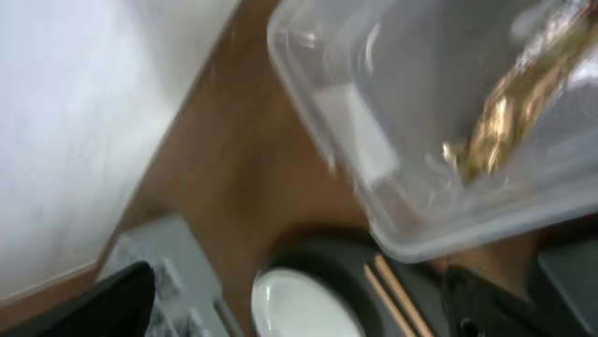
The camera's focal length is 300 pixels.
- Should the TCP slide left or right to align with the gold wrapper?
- Right
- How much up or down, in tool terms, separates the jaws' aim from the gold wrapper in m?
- 0.033 m up
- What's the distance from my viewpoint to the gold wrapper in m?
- Roughly 0.185 m
